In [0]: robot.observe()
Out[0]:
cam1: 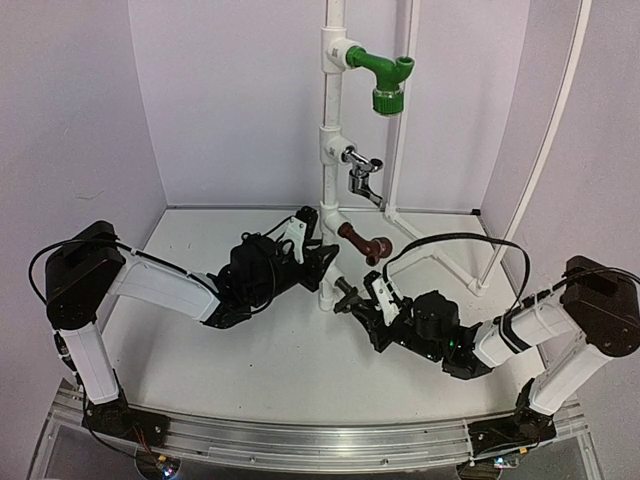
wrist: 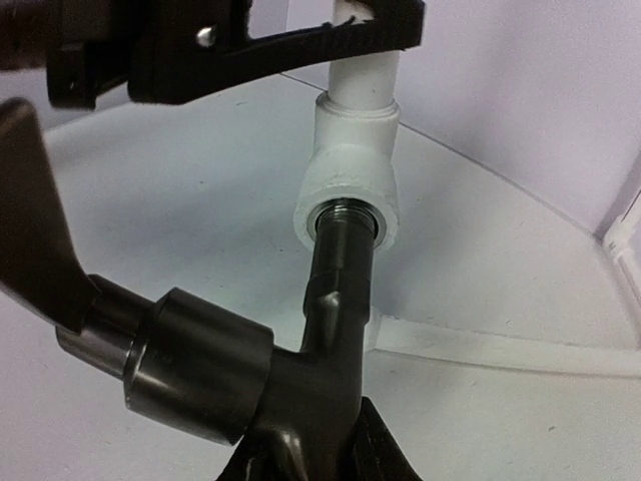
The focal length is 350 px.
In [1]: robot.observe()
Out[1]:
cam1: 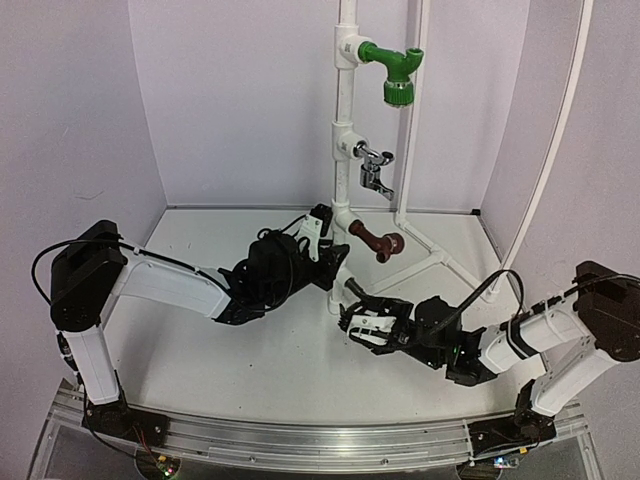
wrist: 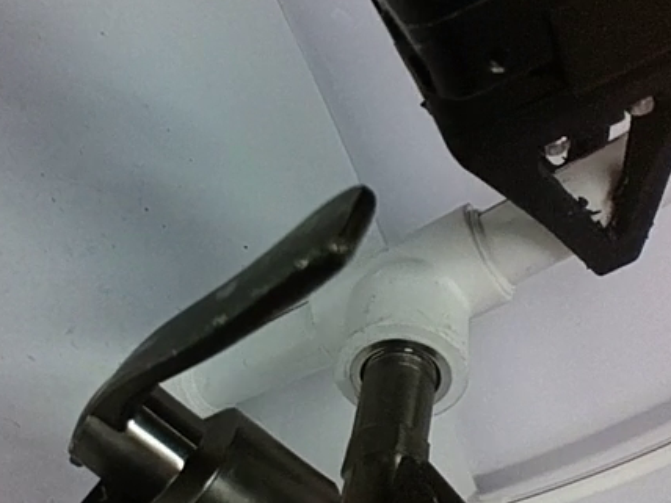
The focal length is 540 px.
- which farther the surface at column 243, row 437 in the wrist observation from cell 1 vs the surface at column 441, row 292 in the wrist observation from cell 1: the surface at column 441, row 292 in the wrist observation from cell 1
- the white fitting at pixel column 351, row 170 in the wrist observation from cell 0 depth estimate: 4.7 inches
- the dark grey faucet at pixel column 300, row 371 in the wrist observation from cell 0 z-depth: 3.1 inches
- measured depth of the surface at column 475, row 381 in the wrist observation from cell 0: 9.0 inches
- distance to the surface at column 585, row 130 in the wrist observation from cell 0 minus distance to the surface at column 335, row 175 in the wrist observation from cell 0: 10.4 inches
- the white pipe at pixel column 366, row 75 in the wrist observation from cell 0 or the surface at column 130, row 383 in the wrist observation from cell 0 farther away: the white pipe at pixel column 366, row 75 in the wrist observation from cell 0
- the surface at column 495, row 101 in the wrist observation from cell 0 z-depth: 18.8 inches
